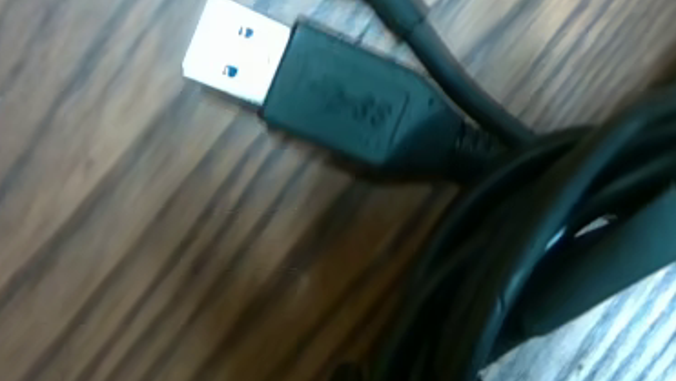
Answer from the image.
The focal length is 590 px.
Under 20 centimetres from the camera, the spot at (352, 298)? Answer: yes
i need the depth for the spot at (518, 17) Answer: About 9.6 centimetres from the camera.
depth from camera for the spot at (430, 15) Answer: Estimated at 9.6 centimetres.
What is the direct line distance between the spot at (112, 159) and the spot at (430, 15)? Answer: That's roughly 5.6 centimetres.
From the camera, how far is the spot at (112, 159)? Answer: That's 10.0 centimetres.
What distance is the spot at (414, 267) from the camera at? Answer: The spot at (414, 267) sits about 9.5 centimetres away.
